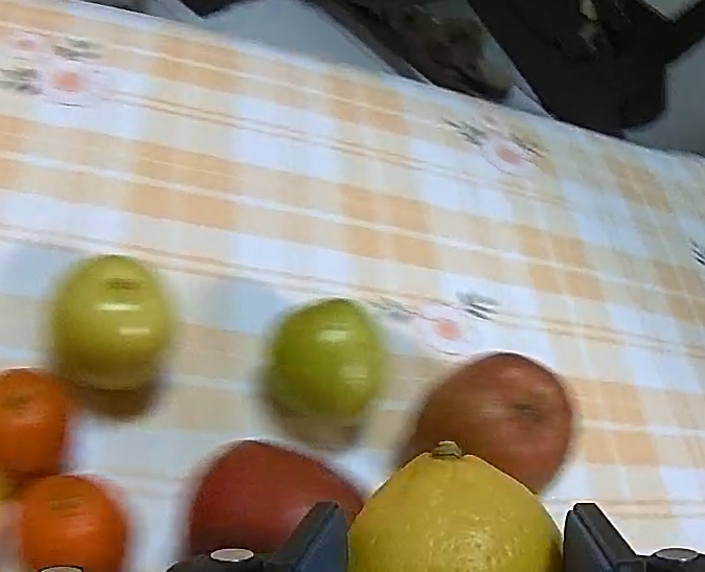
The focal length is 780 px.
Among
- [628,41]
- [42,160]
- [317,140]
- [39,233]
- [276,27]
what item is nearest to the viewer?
[39,233]

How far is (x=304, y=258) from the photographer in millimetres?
360

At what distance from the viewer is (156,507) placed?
25.8 centimetres

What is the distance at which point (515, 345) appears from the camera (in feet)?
1.233

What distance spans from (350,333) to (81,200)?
140 millimetres

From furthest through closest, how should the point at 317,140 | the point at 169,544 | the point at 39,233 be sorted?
the point at 317,140
the point at 39,233
the point at 169,544

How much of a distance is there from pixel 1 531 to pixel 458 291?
24.2cm

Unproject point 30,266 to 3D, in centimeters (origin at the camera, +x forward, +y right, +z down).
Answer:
(29.9, -13.1, -0.9)

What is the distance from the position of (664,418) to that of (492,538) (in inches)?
10.99

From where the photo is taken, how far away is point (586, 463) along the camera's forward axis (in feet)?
1.129

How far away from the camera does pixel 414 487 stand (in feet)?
0.502

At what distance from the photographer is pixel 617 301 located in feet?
1.410

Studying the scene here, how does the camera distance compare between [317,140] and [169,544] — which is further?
[317,140]

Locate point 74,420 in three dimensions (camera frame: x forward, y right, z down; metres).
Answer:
(0.267, -0.101, 0.047)

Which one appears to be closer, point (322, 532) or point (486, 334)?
point (322, 532)

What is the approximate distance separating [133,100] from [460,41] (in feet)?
3.919

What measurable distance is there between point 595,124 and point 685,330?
863mm

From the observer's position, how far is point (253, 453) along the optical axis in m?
0.231

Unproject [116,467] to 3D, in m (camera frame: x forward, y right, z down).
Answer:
(0.262, -0.084, 0.062)

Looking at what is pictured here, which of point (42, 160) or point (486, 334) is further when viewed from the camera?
point (486, 334)

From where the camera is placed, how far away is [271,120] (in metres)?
0.415

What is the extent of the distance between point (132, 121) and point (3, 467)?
202 millimetres

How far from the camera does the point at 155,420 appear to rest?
280mm
